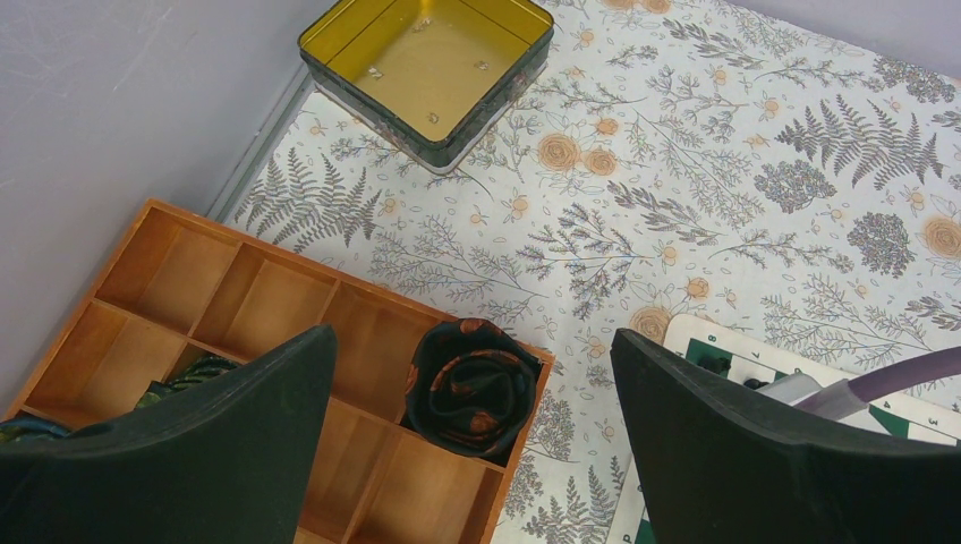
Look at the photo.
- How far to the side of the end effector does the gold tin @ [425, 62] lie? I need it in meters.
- left by 0.055 meters
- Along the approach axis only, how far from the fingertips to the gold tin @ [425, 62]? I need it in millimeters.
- approx. 391 millimeters
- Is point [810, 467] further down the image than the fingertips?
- yes
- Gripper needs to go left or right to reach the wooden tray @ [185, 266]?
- left
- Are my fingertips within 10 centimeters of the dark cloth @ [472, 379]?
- no
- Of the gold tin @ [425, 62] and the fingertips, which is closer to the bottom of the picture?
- the fingertips
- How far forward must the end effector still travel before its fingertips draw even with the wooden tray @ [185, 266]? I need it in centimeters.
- approx. 18.9 centimeters
